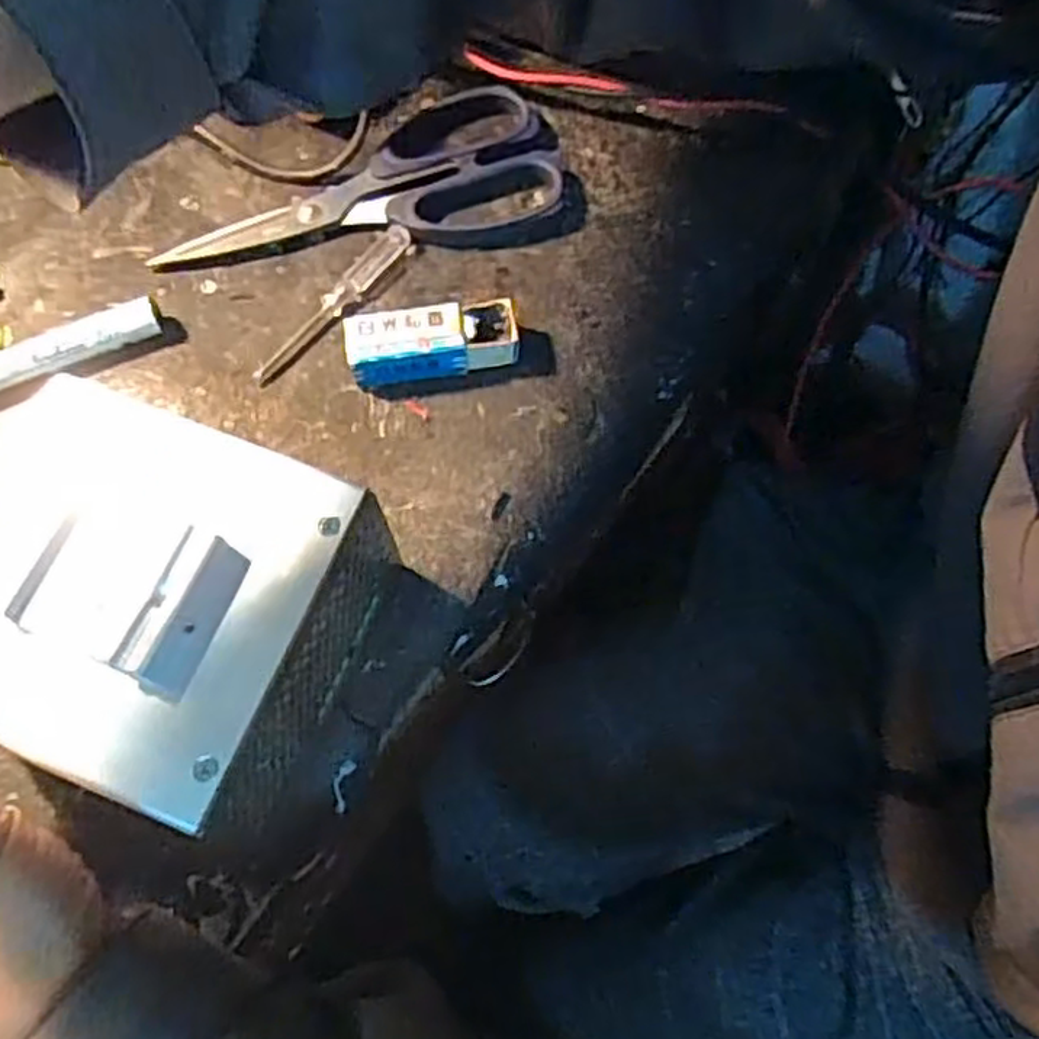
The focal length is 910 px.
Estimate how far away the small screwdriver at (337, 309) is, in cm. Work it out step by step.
Edge pixels: (408, 231), (257, 382)
True size across the line of sight ~ 9.0 cm
Size in the image = sqrt((408 - 257)**2 + (382 - 231)**2) = 214 px
Depth = focal length * true size / size in the image = 910 * 9.0 / 214 = 38.3 cm
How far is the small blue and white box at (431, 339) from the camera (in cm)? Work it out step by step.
Edge pixels: (344, 354), (518, 328)
True size across the line of sight ~ 7.1 cm
Size in the image = sqrt((518 - 344)**2 + (354 - 328)**2) = 176 px
Depth = focal length * true size / size in the image = 910 * 7.1 / 176 = 36.7 cm
